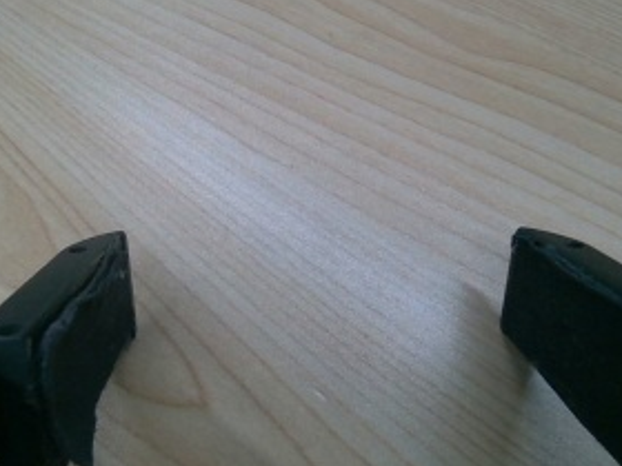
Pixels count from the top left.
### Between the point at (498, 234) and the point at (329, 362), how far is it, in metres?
Roughly 0.056 m

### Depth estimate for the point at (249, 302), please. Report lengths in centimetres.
Roughly 11.4 cm

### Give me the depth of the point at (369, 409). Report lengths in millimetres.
Roughly 106 mm

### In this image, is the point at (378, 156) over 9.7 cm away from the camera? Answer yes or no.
Yes

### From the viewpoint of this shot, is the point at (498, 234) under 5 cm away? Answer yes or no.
No

